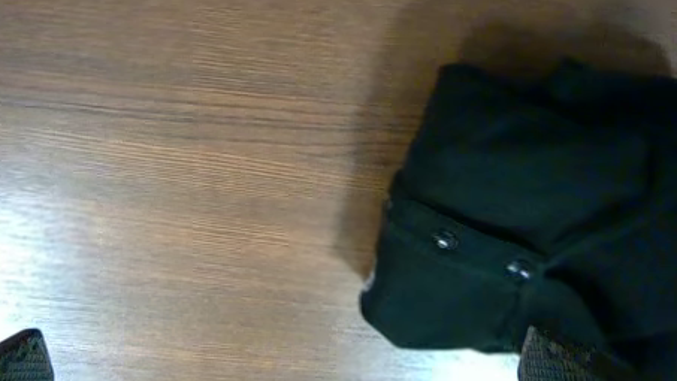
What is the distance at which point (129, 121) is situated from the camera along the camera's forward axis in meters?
0.280

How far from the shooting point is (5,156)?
0.919 feet

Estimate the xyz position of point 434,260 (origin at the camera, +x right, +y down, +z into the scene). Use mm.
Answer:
(53, 39, 281)

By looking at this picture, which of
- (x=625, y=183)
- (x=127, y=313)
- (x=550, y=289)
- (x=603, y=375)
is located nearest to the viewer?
(x=603, y=375)

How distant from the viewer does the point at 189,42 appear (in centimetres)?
26.6

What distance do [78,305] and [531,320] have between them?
0.958 feet

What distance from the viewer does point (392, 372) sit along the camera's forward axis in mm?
372

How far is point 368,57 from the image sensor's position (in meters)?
0.280

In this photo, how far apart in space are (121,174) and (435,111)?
0.192 m

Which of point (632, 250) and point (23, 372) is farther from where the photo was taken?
point (632, 250)

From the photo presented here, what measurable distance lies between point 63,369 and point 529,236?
336 mm

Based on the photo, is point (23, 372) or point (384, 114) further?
point (384, 114)

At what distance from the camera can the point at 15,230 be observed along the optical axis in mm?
300

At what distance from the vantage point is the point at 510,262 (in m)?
0.268

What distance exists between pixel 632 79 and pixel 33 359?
0.938 feet

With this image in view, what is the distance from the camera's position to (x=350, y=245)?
1.071 ft

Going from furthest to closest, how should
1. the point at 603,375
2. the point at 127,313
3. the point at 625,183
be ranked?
the point at 127,313 > the point at 625,183 > the point at 603,375

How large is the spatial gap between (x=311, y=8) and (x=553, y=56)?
0.466 ft

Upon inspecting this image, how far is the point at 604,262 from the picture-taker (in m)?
0.259

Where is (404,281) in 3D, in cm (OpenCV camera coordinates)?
(3.8, 5.4, 29.5)

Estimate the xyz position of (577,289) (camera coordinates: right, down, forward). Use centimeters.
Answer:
(12.3, 5.1, 26.5)

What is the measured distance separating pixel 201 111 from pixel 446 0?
15.2 centimetres
